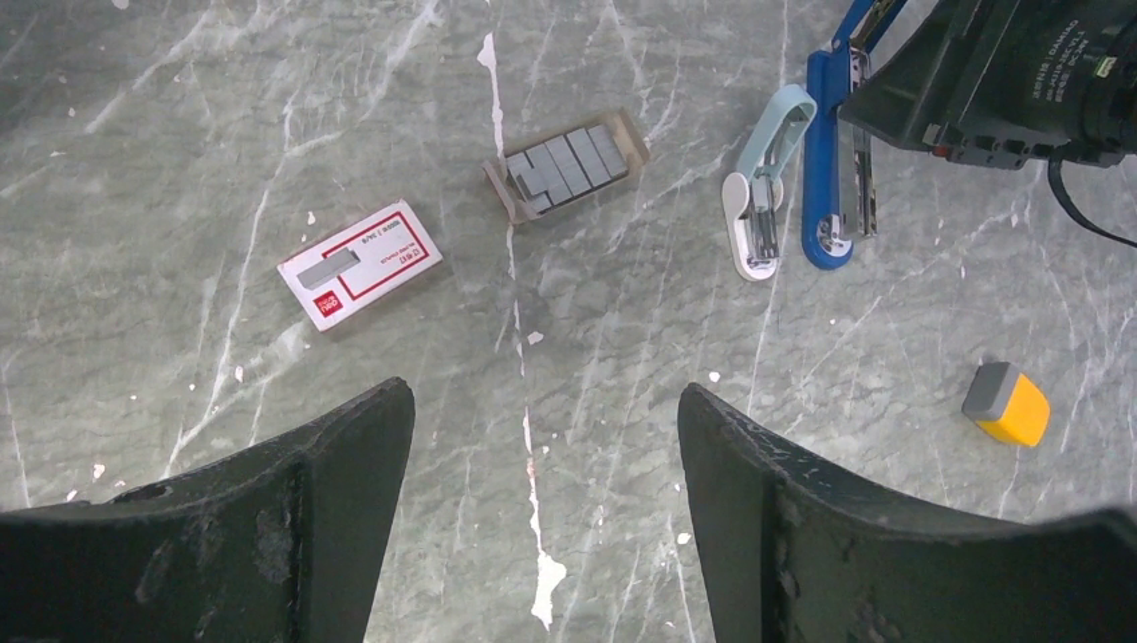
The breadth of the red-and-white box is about 36 millimetres.
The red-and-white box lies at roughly 282 millimetres from the camera.
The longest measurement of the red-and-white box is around 68 millimetres.
